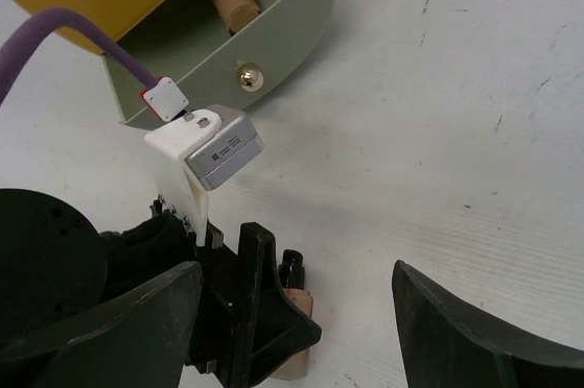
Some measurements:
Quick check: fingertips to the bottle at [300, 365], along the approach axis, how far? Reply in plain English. The along-axis distance from the fingertips to the bottle at [300, 365] works out to 0.036 m.
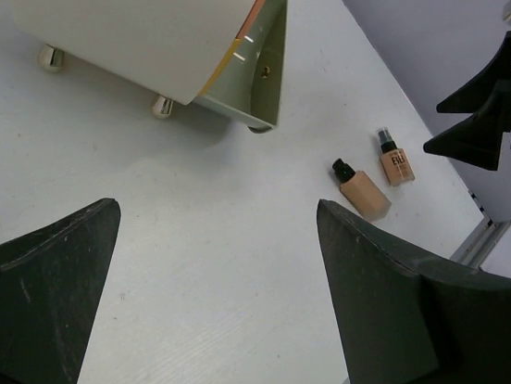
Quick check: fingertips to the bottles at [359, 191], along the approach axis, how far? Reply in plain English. The along-axis distance from the fingertips to the bottles at [359, 191] works out to 0.211 m.
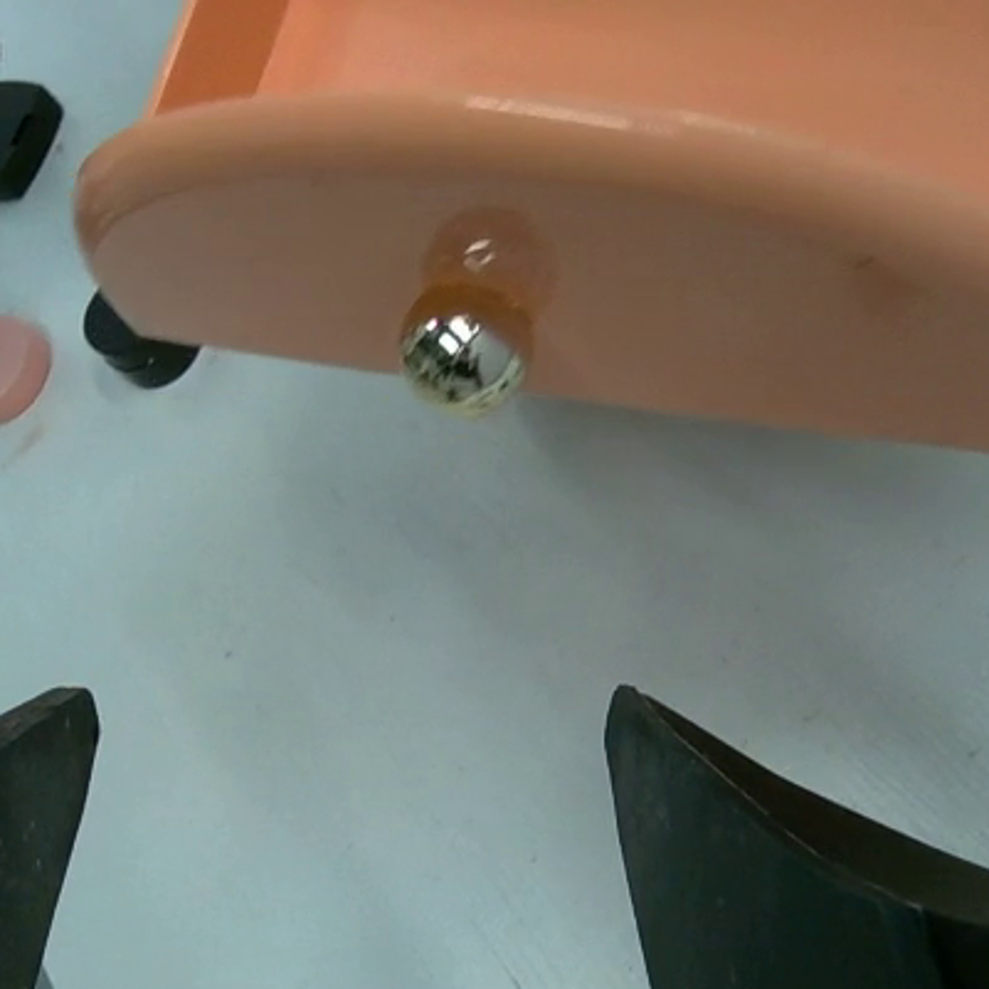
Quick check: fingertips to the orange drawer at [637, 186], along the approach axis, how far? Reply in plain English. The along-axis distance from the fingertips to the orange drawer at [637, 186] works out to 0.039 m.
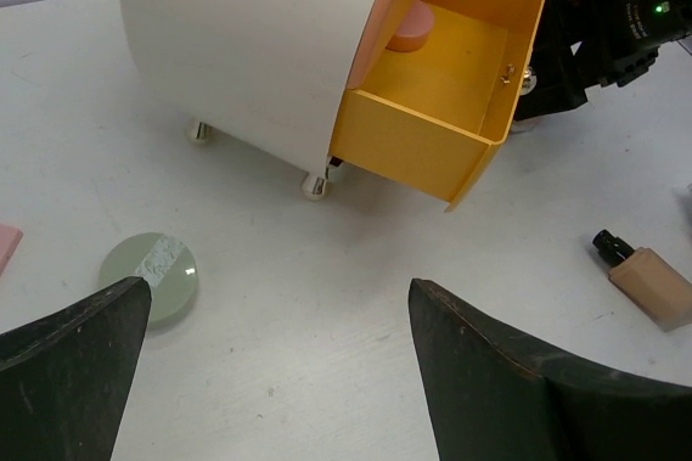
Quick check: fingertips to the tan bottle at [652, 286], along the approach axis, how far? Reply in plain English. The along-axis distance from the fingertips to the tan bottle at [652, 286] works out to 0.147 m.
